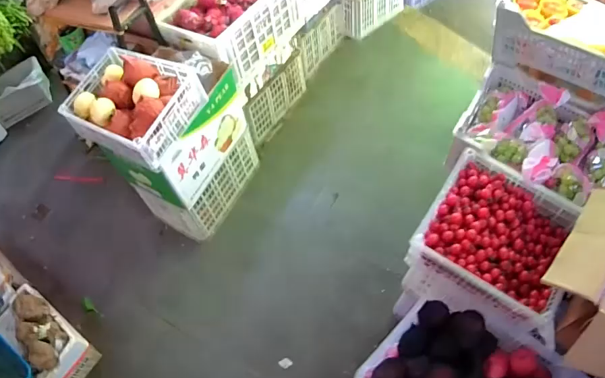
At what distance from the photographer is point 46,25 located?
1.724m

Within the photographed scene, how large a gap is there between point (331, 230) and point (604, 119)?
1.177m

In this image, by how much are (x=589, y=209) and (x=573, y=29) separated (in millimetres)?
619

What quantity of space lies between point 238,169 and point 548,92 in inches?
49.22

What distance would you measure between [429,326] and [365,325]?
60.0cm

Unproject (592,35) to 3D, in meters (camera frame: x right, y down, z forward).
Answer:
(0.957, -0.436, 1.034)

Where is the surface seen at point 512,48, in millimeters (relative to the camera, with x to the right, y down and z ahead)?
(679, -412, 1139)

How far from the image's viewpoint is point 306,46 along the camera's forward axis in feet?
6.864

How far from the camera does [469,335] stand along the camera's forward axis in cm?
95.8

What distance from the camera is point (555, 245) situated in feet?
3.217

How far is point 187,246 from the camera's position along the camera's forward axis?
1785 mm

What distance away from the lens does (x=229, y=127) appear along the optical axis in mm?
1564

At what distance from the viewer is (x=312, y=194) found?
189.0 centimetres

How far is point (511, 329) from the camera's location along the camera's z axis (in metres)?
0.952

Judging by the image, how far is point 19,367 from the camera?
1.196 m

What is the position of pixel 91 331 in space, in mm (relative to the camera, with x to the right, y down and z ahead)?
(-964, 714, 1704)
